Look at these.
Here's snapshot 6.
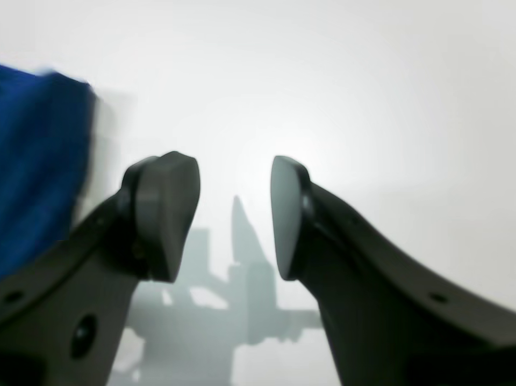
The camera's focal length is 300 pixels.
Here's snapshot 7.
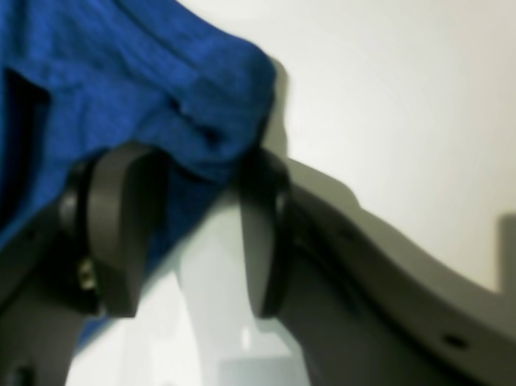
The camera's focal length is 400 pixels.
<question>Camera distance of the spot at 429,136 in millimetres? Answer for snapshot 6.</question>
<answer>209</answer>
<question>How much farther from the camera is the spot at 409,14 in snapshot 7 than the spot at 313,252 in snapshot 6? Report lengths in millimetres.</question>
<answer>24</answer>
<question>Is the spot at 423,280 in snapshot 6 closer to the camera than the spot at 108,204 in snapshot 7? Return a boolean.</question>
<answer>True</answer>
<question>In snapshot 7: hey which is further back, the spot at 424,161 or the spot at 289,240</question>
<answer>spot at 424,161</answer>
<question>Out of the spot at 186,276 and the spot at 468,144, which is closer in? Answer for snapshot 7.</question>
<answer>spot at 468,144</answer>
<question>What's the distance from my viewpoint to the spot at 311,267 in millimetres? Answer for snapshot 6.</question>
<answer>88</answer>
